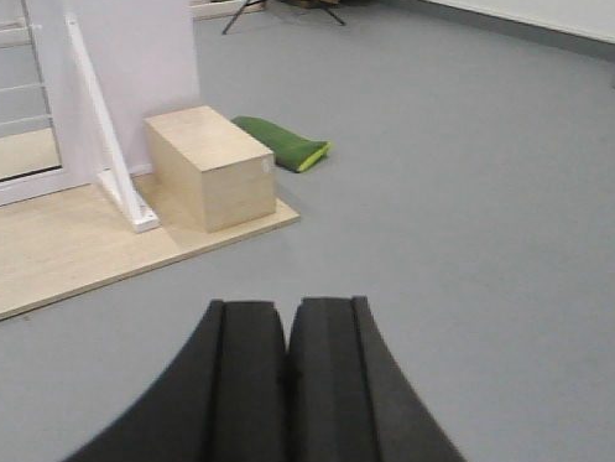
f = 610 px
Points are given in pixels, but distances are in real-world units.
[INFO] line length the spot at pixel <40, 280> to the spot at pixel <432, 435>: 1.7 meters
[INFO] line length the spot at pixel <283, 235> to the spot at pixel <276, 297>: 0.3 meters
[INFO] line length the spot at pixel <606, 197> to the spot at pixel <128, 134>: 1.6 meters
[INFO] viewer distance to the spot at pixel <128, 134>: 2.1 meters
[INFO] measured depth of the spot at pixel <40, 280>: 1.6 meters
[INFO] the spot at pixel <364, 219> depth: 1.9 meters
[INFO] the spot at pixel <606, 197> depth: 2.0 meters
